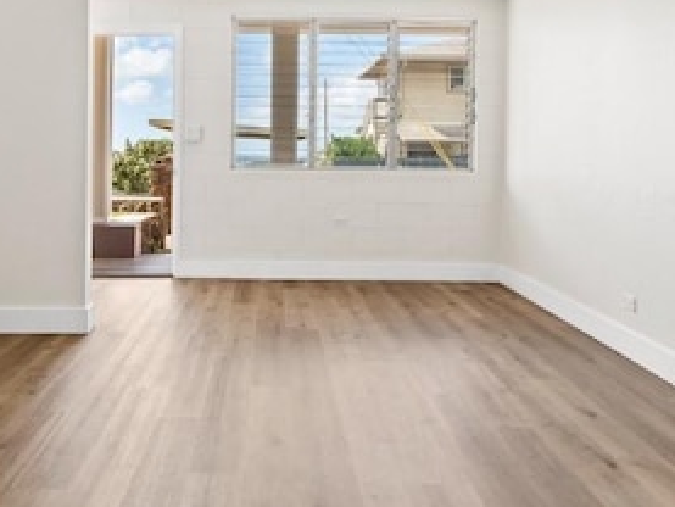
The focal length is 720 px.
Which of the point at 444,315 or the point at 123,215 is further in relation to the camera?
the point at 123,215

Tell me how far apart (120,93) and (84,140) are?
17.3 ft

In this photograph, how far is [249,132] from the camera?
6322mm

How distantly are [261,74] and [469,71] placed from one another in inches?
72.8

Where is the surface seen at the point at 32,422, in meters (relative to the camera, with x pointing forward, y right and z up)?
(2.91, -1.22, -0.66)

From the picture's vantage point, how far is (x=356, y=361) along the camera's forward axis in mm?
3933

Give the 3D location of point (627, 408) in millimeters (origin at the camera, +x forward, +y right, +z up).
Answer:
(3341, 1238, -643)

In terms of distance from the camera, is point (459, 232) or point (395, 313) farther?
point (459, 232)

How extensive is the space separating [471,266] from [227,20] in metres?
3.05

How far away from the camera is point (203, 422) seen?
299 cm

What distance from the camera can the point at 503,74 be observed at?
6.33 meters

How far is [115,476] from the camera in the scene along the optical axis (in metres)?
2.48

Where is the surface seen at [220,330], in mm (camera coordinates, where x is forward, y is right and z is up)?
(4535, -736, -456)

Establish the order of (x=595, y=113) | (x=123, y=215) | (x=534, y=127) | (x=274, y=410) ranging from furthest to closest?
(x=123, y=215) → (x=534, y=127) → (x=595, y=113) → (x=274, y=410)

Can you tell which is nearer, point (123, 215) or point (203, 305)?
point (203, 305)

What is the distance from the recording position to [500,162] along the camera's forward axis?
253 inches

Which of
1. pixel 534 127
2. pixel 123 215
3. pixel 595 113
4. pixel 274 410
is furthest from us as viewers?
pixel 123 215

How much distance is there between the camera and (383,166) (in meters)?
6.45

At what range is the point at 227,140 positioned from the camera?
624 cm

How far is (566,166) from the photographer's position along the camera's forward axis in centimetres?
505

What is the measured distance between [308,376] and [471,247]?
3222 mm

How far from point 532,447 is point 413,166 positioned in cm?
391

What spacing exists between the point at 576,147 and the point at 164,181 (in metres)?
5.49
